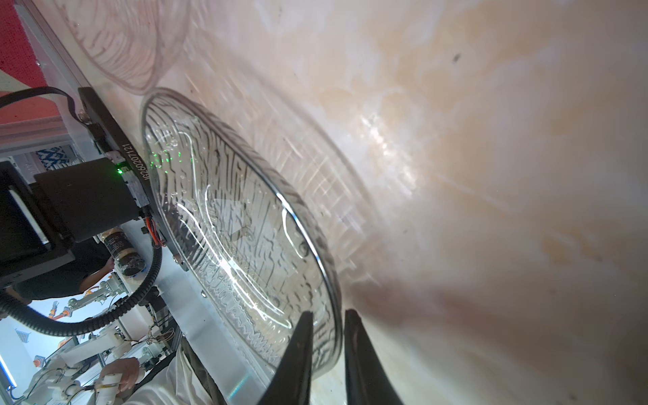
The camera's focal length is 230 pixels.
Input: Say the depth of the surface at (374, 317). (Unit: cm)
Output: 9.5
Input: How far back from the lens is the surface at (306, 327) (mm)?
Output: 82
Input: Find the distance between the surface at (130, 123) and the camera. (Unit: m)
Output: 0.195
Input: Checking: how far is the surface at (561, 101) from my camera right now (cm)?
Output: 4.0
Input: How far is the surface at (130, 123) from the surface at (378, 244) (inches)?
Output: 9.2
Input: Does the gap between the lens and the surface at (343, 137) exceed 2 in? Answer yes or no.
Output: yes
